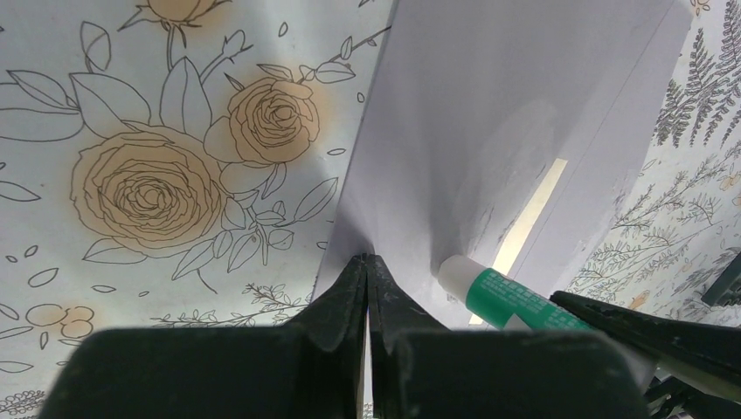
* **hand lateral shift for the green-and-white glue stick at [497, 297]:** right 0.048 m
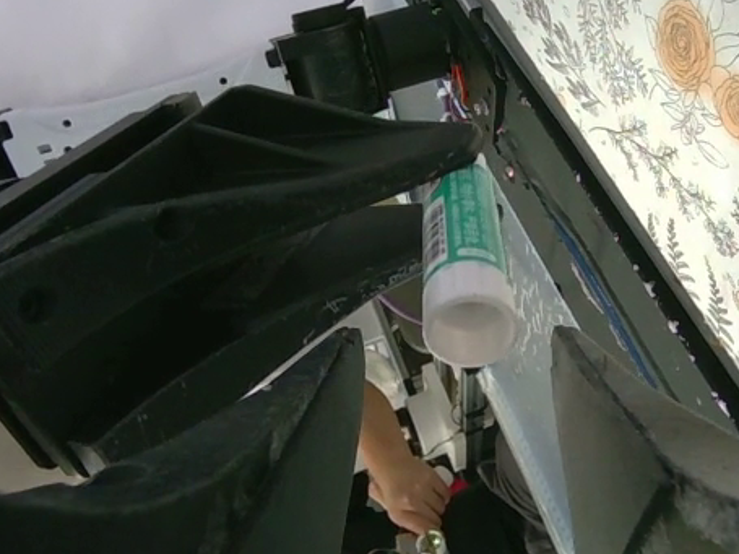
* **hand lateral shift for the glue stick at [466, 289]:** right 0.002 m
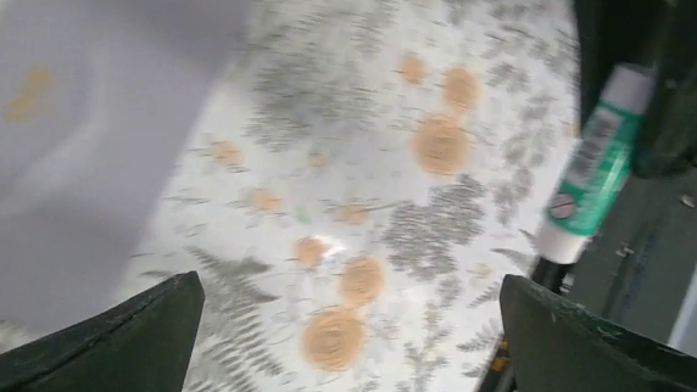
* **hand lateral shift for the glue stick at [594, 175]:** right 0.085 m
